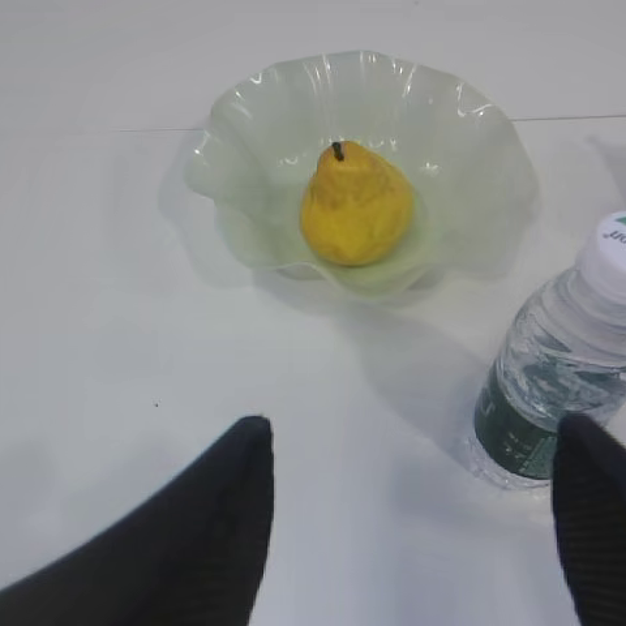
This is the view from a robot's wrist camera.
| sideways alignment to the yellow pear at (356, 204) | left 0.031 meters |
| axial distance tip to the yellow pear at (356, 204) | 0.269 meters |
